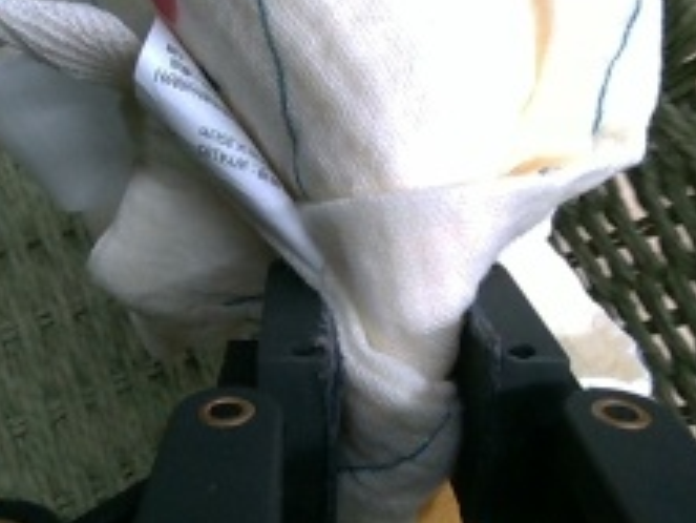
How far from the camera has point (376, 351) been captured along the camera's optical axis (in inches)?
3.45

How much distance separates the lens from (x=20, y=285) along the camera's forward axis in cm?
20.4

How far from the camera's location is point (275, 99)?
0.080m

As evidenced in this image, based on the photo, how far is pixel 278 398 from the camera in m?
0.076

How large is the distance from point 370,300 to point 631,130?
43mm

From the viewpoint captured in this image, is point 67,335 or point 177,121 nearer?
point 177,121

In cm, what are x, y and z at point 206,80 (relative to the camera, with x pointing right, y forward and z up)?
(-1.8, 8.4, 2.2)

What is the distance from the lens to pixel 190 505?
0.057 meters

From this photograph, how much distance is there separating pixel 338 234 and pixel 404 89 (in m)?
0.019

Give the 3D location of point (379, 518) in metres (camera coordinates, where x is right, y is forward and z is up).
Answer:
(0.004, 0.091, -0.034)

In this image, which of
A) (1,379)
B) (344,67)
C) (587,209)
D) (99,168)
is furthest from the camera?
(587,209)

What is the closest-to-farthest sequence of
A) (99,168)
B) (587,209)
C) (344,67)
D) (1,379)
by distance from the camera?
(344,67) < (99,168) < (1,379) < (587,209)

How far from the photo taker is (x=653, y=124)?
0.179 m

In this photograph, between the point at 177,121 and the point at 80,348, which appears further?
the point at 80,348

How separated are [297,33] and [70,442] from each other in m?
0.162

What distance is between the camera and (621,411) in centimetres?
7.3

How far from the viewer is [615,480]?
6.1 cm

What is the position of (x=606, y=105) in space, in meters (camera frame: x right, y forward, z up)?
(0.034, 0.091, 0.021)

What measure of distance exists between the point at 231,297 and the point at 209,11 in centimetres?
4.6

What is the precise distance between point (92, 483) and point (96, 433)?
0.014 meters

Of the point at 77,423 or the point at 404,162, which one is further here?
the point at 77,423

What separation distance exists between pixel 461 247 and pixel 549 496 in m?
0.030

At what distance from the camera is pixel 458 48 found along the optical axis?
0.080 metres
